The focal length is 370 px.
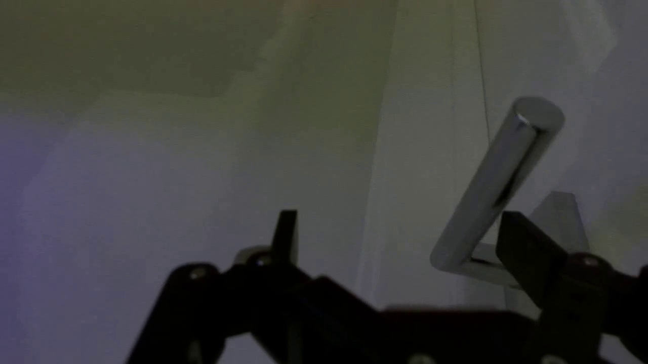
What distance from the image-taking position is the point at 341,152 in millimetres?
366

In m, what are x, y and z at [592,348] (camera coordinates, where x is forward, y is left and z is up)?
(0.073, -0.052, -0.032)

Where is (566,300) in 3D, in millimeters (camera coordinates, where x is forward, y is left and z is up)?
(90, -58, -28)

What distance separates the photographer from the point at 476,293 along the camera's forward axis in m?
0.262

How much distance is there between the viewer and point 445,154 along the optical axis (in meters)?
0.341

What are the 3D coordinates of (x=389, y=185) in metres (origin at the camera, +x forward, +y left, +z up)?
(0.327, -0.056, -0.002)

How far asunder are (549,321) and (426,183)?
24.7cm

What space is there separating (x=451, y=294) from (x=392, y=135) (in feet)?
0.537

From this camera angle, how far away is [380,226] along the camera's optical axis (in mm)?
304

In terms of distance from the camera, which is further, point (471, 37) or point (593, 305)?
point (471, 37)

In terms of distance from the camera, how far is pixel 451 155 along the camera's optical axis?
0.340m

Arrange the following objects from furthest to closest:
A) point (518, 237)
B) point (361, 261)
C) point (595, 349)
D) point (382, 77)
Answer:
1. point (382, 77)
2. point (361, 261)
3. point (518, 237)
4. point (595, 349)

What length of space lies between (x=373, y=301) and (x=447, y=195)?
0.111 metres

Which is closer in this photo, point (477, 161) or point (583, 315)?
point (583, 315)

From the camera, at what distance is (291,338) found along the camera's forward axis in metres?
0.098

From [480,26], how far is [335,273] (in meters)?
0.379

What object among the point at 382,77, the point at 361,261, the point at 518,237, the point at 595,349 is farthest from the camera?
the point at 382,77

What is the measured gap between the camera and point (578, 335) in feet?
0.252

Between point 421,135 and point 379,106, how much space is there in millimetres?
66

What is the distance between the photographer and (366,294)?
0.272 metres

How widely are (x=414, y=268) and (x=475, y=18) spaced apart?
0.364m

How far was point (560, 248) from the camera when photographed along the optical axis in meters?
0.128
